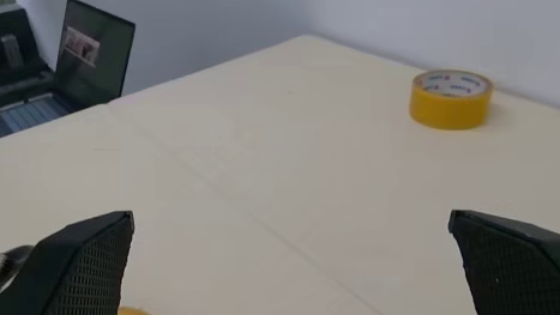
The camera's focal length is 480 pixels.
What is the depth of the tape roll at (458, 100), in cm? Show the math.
True size ≈ 8.7 cm
Edges: (411, 95), (488, 104)
Size in pixels = sqrt((488 - 411)^2 + (104 - 95)^2) = 78 px
Depth = focal length * true size / size in pixels = 480 * 8.7 / 78 = 53.5 cm
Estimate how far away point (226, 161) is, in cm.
53.9
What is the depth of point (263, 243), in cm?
41.6
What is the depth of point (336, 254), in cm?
39.7
